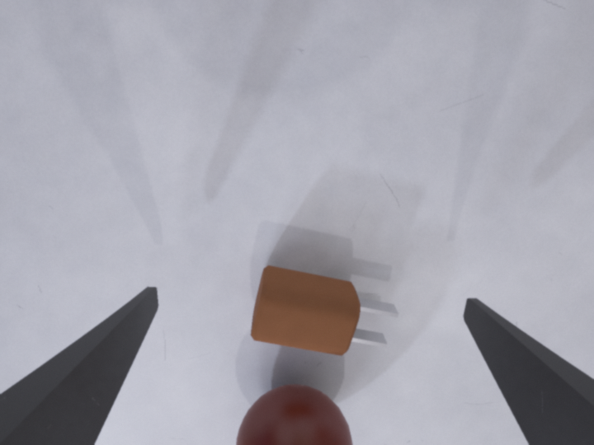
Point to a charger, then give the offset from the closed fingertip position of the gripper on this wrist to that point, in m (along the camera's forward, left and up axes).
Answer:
(313, 312), offset (-0.002, 0.000, -0.003)

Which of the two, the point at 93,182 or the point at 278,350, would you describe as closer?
the point at 93,182

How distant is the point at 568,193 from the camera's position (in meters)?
0.14

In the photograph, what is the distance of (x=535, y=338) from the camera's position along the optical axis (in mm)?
157

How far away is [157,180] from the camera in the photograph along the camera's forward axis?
0.13m

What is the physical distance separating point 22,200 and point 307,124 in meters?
0.10

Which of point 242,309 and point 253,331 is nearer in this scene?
point 253,331

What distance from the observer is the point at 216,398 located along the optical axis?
160 mm

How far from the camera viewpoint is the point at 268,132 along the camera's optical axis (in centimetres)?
12.4

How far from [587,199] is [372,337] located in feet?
0.29

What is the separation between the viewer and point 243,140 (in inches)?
4.90

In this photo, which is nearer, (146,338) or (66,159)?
(66,159)

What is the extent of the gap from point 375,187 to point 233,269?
0.06 meters

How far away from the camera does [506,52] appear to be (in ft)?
0.39

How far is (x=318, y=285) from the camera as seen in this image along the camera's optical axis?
129 mm

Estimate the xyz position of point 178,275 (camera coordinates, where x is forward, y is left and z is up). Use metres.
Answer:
(0.140, 0.043, -0.019)

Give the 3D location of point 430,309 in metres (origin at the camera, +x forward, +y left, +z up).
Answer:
(0.150, -0.051, -0.033)

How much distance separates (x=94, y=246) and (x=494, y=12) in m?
0.15
